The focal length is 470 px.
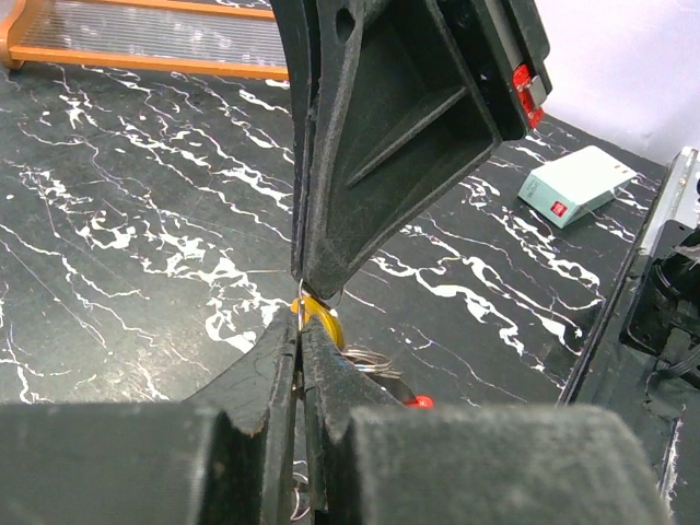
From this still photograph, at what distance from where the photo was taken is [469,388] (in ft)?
1.068

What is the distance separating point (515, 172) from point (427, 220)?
0.496ft

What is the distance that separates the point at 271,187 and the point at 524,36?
0.303 m

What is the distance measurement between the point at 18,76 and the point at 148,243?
290mm

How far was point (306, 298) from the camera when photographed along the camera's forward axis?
6.19 inches

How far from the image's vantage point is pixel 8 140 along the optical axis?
39.4 cm

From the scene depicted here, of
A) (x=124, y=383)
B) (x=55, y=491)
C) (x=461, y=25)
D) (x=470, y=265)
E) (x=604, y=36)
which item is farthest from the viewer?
(x=604, y=36)

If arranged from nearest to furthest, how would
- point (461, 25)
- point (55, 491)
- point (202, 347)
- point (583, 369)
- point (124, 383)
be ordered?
point (55, 491) → point (461, 25) → point (124, 383) → point (202, 347) → point (583, 369)

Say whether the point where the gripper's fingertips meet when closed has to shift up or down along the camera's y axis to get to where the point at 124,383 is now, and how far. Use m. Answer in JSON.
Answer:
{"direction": "down", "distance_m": 0.054}

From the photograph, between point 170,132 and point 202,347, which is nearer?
point 202,347

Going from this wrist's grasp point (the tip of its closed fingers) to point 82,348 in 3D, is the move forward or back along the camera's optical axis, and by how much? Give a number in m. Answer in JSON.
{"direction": "forward", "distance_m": 0.133}

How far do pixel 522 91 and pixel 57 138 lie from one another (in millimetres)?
418

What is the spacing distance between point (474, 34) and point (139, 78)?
0.476 metres

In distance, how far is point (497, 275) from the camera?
0.409 meters

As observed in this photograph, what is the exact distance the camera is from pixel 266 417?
2.62 inches

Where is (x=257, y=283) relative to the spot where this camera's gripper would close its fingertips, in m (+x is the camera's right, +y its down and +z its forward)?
(-0.053, -0.003, 0.198)

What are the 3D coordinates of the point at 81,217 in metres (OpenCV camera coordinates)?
(-0.211, -0.036, 0.353)

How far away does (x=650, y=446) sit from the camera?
0.330 meters

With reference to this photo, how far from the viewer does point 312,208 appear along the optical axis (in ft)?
0.479

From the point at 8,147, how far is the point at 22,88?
0.342ft

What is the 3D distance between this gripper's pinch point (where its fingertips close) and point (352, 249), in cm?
2.9

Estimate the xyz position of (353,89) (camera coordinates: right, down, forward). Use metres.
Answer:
(0.001, -0.052, 0.144)

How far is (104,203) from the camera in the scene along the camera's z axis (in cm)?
36.8

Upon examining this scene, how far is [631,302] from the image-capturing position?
420 millimetres

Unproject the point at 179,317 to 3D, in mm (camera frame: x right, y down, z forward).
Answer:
(-116, 37, 312)

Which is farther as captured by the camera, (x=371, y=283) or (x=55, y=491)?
(x=371, y=283)
